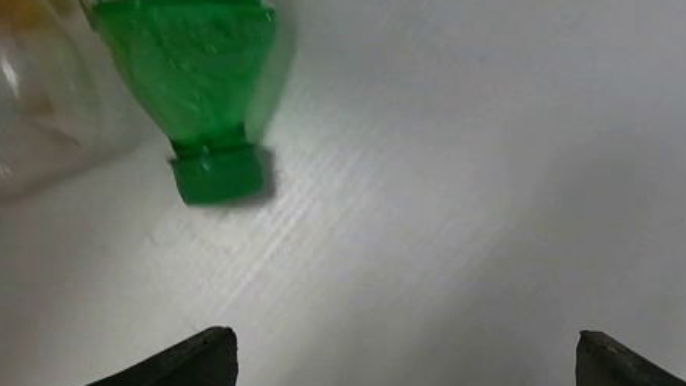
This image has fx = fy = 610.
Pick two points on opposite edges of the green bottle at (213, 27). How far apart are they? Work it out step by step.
Actual size: about 5.3 cm
Edges: (113, 56), (273, 11)
Size in pixels = sqrt((273 - 113)^2 + (56 - 11)^2) = 166 px
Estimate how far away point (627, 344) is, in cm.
25.0
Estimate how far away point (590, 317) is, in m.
0.247
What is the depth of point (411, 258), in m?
0.240
